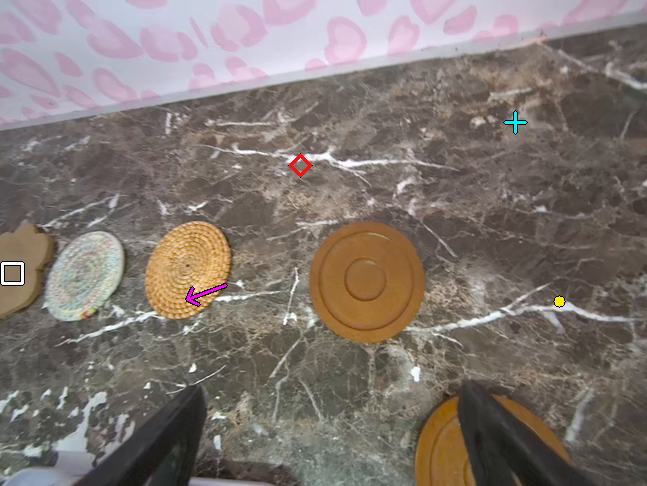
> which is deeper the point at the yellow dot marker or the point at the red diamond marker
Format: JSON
{"answer": "point at the red diamond marker"}
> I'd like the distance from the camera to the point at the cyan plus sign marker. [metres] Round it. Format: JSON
{"answer_m": 0.29}
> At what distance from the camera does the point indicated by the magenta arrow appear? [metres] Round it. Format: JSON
{"answer_m": 0.30}
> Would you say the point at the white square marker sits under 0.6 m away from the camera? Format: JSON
{"answer": true}
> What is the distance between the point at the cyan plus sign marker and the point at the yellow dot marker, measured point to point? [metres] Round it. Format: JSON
{"answer_m": 0.18}
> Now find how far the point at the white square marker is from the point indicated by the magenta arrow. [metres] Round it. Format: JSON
{"answer_m": 0.27}
